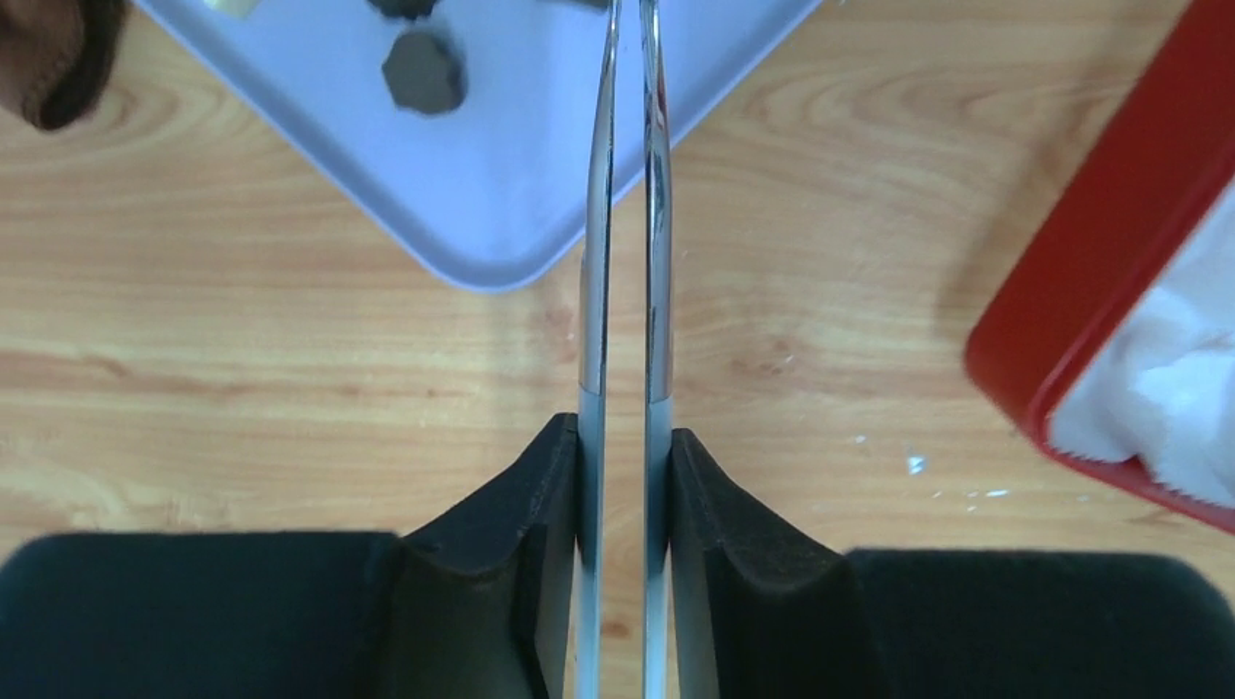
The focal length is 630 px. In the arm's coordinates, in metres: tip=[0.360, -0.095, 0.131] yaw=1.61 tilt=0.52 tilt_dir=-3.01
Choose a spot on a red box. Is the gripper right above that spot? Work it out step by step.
Red box: at (1155, 174)
Going straight down, the gripper lands at: (645, 302)
Offset right in the image: about 0.159 m
Offset up in the image: about 0.058 m
Image right, in the arm's axes = (cos(yaw), sin(yaw)) = (cos(1.61), sin(1.61)) = (-0.039, 0.999)
Image up, in the arm's axes = (-sin(yaw), cos(yaw)) = (-0.999, -0.039)
Move = offset right * image right + offset up * image up = 0.159 * (-0.039, 0.999) + 0.058 * (-0.999, -0.039) = (-0.064, 0.157) m
Target = tip + move = (0.360, -0.095) + (-0.064, 0.157) = (0.296, 0.062) m
Length of the move = sqrt((-0.064)^2 + 0.157^2) = 0.170 m
Lined up (within 0.02 m)? 0.170 >= 0.02, so no
